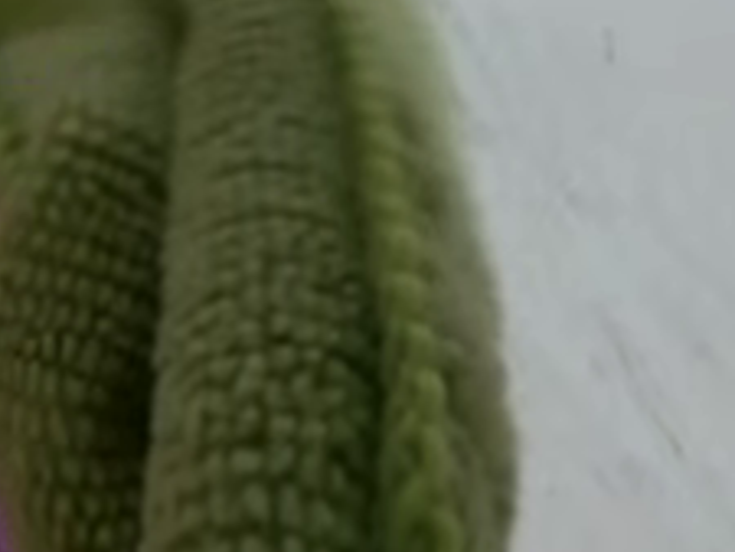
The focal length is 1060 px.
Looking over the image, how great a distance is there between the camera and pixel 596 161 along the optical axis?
10.83 inches

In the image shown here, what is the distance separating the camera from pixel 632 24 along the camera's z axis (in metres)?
0.240

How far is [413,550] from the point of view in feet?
0.237

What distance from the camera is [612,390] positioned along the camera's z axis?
0.343 m

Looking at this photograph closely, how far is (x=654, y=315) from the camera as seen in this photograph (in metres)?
0.313

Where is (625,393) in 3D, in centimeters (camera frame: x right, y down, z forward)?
(8.1, 3.7, 34.2)

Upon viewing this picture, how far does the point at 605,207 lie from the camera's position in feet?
0.938

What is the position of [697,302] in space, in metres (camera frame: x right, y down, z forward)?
(0.093, 0.007, 0.303)

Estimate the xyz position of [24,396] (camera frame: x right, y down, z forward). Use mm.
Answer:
(-29, 10, 89)

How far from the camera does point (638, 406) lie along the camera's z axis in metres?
0.346

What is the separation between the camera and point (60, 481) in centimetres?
8.8

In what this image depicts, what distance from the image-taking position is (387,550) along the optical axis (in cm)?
7.3
